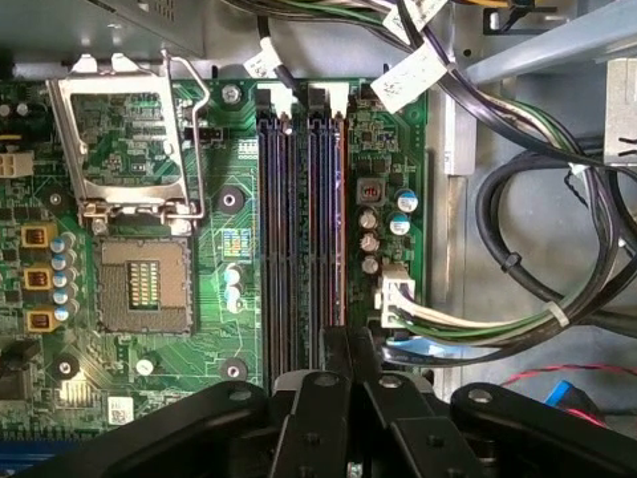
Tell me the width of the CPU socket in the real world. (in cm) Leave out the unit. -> 4.0
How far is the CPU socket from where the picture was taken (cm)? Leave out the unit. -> 22.4
